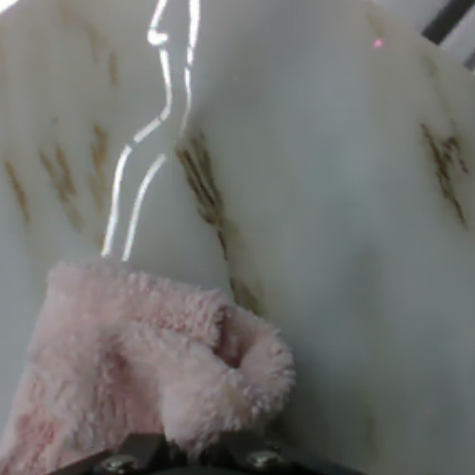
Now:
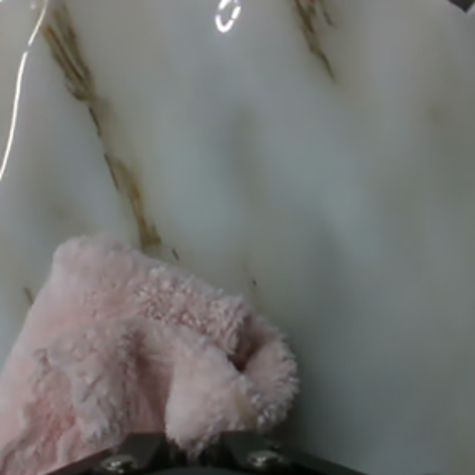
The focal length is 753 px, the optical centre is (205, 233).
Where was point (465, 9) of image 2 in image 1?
out of view
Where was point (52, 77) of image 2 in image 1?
[184, 199]
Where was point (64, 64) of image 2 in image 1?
[197, 187]
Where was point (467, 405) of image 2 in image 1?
out of view
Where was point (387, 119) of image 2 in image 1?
out of view
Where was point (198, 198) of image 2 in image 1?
[320, 332]
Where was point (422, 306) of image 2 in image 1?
out of view
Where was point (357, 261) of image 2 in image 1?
[474, 412]
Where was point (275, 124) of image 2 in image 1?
[402, 266]
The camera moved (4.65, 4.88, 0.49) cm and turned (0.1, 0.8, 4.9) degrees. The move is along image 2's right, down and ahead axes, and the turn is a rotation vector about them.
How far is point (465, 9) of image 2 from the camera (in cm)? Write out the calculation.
Same point in image 1: out of view, so can't triangulate
Estimated depth ≈ 29.2 cm
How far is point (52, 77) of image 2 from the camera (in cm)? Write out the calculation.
Same point in image 1: (184, 199)
Lens distortion: small
Corrected for the turn = (184, 199) rotated by (-0.1, -0.8, -4.9) degrees = (171, 203)
Parallax in y = 203 - 77 = 126 px
Pixels from centre = 203 - 233 = -30 px
Depth = (focal length × move down - pixels from centre × move ahead) / parallax = (753 × 4.88 - (-30) × 0.49) / 126 = (3674.64 - (-14.7)) / 126 = 3689.34 / 126 = 29.3 cm
